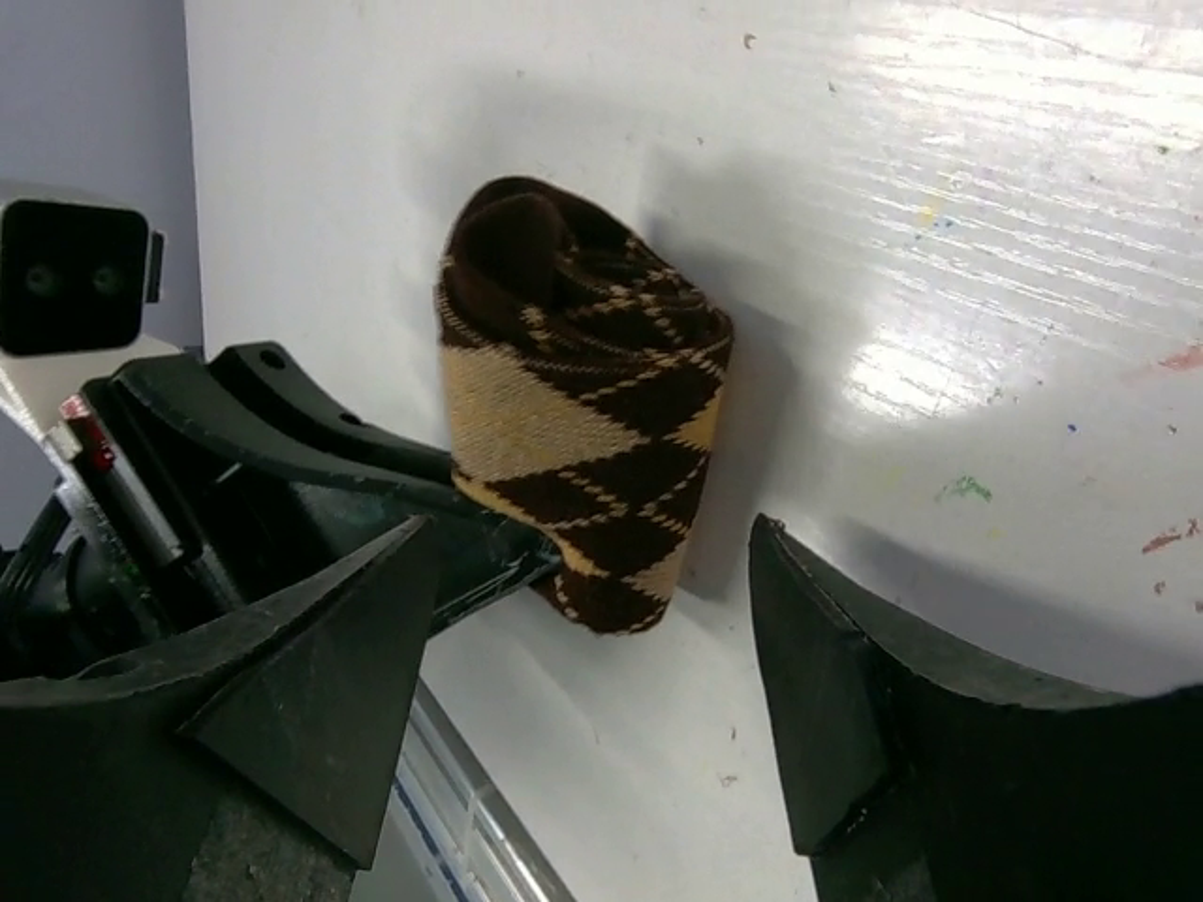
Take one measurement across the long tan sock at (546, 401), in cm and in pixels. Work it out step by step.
Physical size: about 5.7 cm
Endpoints: (444, 380), (711, 437)
Apparent size = sqrt((711 - 444)^2 + (437 - 380)^2) = 273 px
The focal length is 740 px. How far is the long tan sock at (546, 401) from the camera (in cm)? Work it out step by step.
Depth = focal length * physical size / apparent size = 740 * 5.7 / 273 = 15.5 cm
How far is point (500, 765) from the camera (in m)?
0.303
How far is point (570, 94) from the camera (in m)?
0.203
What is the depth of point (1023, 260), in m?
0.122
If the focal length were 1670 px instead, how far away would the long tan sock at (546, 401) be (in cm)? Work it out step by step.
Depth = focal length * physical size / apparent size = 1670 * 5.7 / 273 = 34.9 cm
